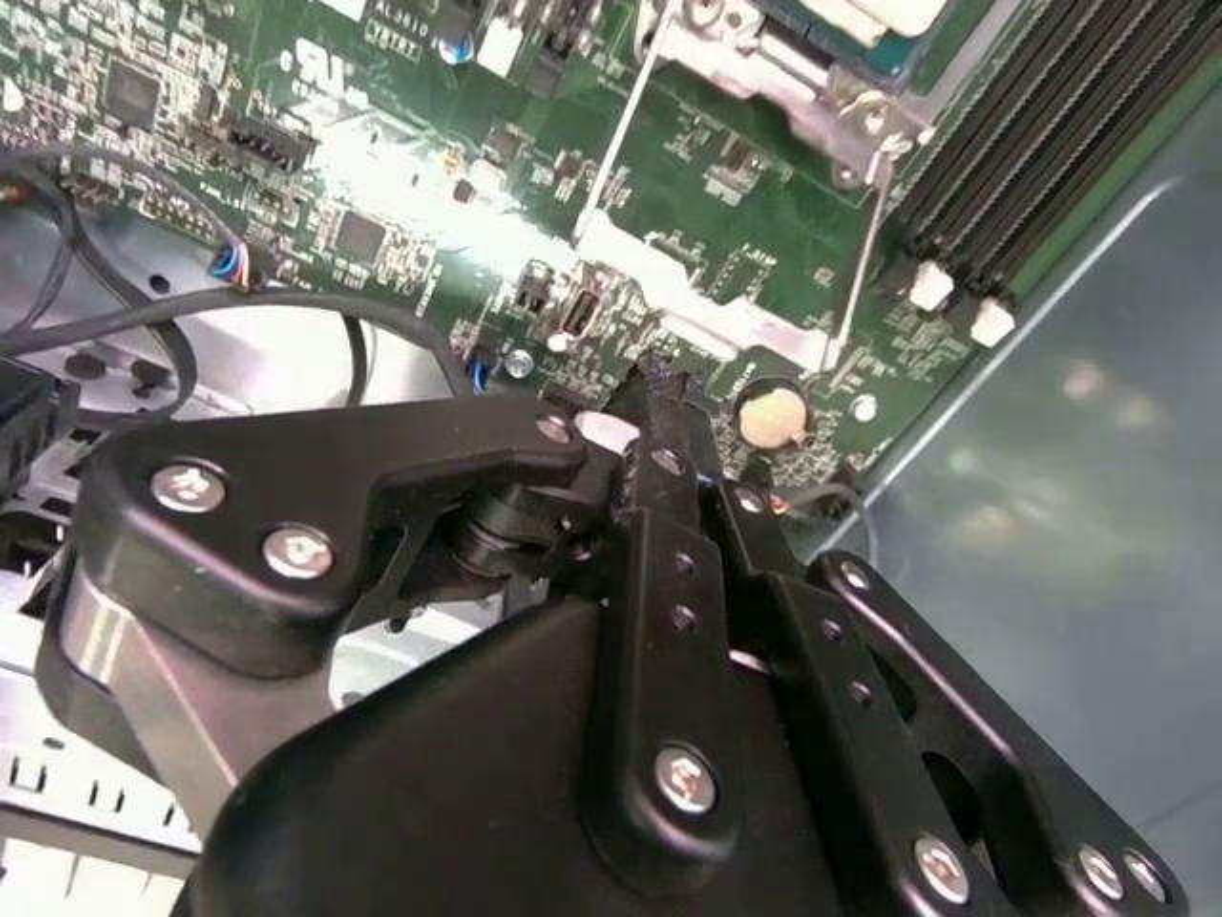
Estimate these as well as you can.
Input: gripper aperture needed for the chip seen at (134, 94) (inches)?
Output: About 0.5 in.
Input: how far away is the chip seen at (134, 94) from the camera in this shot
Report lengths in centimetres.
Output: About 17.5 cm.
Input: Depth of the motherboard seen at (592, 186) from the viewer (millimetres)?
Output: About 185 mm.
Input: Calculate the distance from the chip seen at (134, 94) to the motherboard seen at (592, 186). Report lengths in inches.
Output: About 4.3 in.
